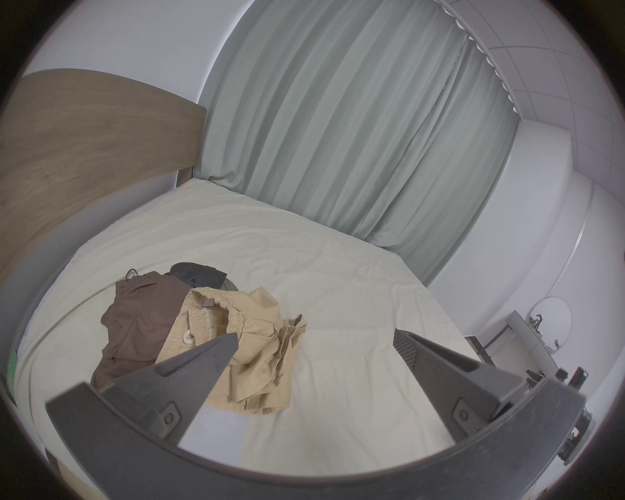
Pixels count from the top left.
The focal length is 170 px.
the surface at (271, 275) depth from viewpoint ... 0.579m
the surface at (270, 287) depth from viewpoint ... 0.531m
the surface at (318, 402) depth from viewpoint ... 0.297m
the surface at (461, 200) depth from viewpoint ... 1.399m
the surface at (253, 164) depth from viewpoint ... 1.052m
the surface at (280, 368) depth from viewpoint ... 0.280m
